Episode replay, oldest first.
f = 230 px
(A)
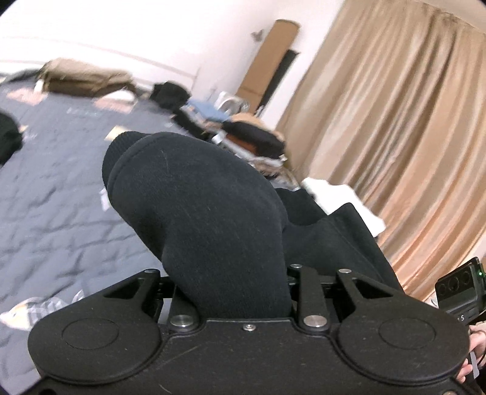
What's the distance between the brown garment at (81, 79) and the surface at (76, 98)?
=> About 5 inches
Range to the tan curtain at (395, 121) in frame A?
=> About 50 inches
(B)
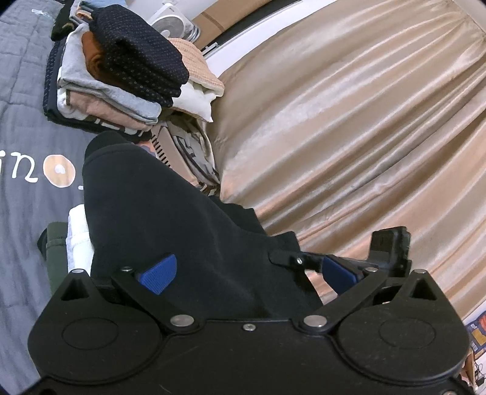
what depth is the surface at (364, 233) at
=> About 35 inches
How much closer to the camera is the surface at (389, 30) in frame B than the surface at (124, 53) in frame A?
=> 13 inches
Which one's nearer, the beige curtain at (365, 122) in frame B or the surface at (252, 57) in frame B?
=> The beige curtain at (365, 122) in frame B
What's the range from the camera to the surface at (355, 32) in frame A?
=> About 53 inches
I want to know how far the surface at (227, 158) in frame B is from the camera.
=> About 47 inches
